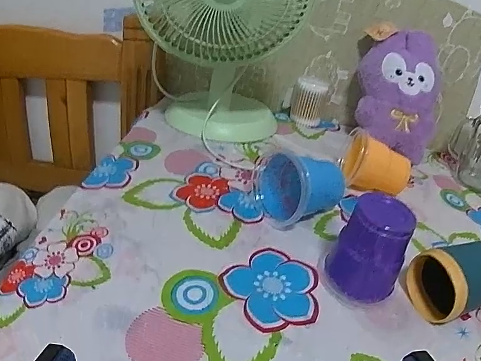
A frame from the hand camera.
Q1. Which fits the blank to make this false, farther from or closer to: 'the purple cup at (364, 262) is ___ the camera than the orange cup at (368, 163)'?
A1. farther from

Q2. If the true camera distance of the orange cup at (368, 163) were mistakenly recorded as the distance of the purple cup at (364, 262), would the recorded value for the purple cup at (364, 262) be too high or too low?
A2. too high

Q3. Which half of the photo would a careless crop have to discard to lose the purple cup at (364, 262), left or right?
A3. right

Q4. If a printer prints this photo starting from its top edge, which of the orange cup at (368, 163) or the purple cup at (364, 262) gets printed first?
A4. the orange cup

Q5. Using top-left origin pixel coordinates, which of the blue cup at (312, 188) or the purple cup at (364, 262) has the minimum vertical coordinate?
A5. the blue cup

